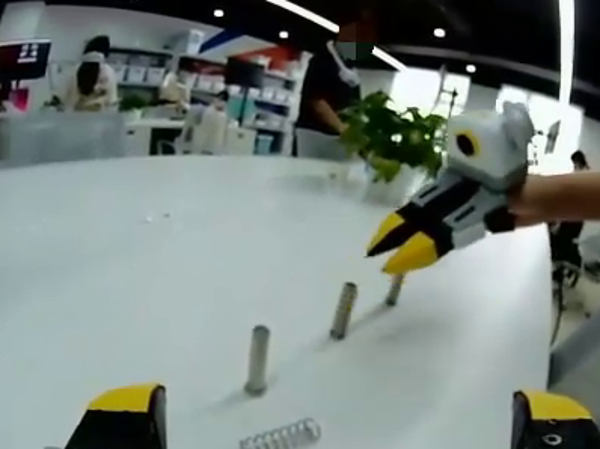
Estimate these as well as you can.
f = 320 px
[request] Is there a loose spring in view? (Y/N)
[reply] Y
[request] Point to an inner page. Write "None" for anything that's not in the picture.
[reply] None
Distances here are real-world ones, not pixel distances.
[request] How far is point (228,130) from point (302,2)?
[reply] 109.0 in
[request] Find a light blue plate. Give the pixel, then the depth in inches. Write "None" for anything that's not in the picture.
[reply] None
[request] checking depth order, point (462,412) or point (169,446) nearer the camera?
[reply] point (169,446)
